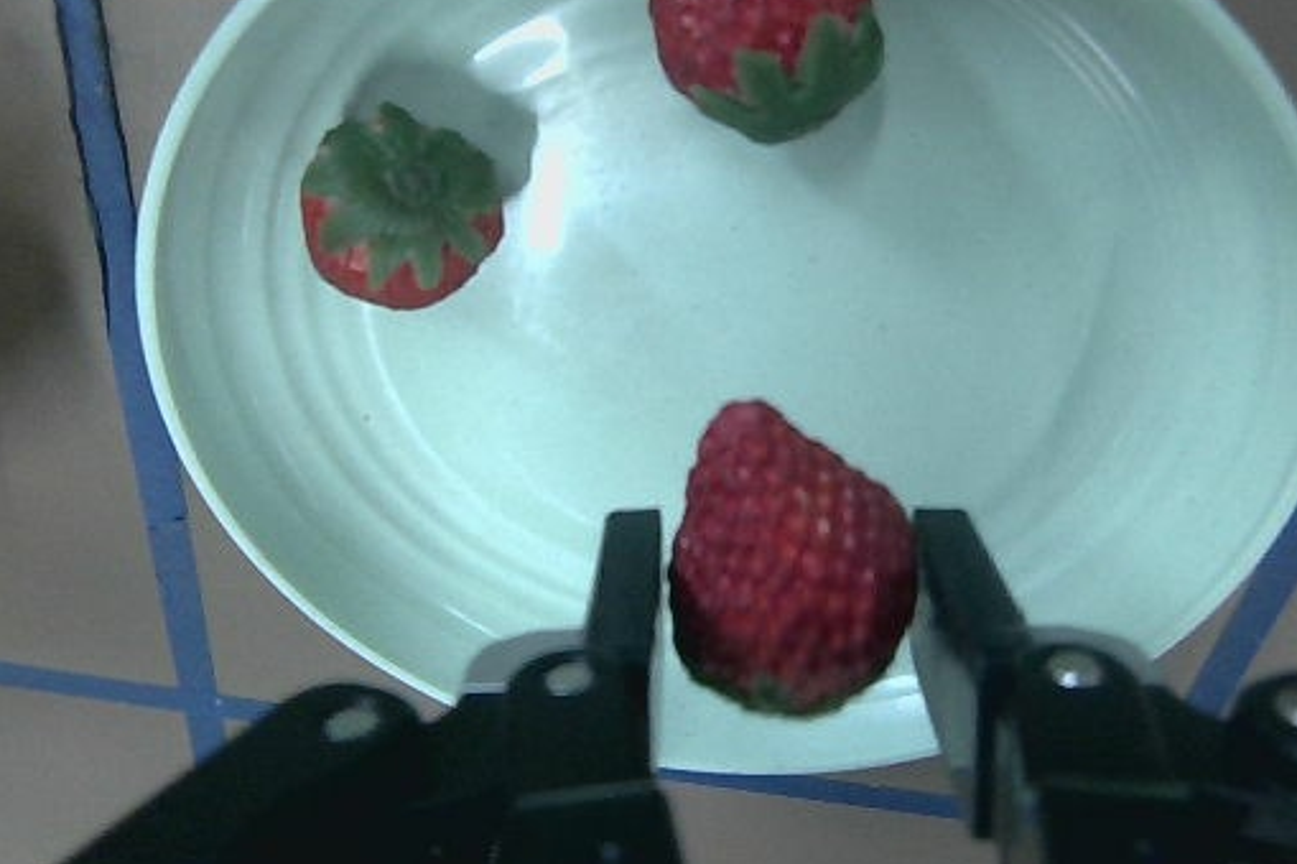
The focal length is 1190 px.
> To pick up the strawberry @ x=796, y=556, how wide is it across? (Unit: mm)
I'd estimate 29 millimetres.
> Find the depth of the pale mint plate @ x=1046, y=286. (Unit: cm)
The pale mint plate @ x=1046, y=286 sits about 20.5 centimetres away.
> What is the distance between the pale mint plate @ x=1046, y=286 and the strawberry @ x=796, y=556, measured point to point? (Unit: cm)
It's about 9.2 centimetres.
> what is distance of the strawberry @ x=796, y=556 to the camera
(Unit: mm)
133 millimetres, roughly.
